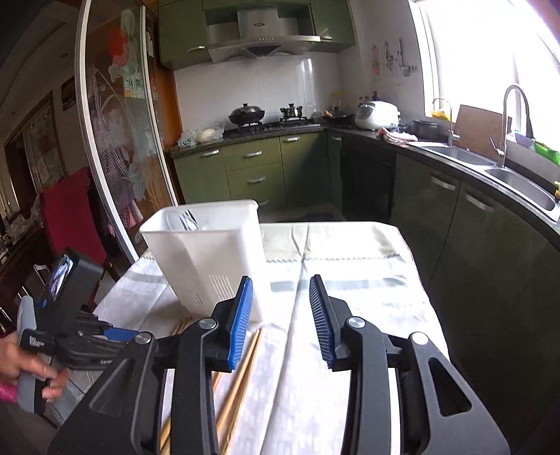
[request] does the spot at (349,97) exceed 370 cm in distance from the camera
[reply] No.
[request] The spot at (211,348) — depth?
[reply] Approx. 6.9 cm.
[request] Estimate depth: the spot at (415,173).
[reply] Approx. 78.6 cm.
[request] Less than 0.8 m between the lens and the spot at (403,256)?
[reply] Yes.
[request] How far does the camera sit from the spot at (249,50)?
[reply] Approx. 139.9 cm.
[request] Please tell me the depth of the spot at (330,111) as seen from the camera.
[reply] Approx. 166.6 cm.
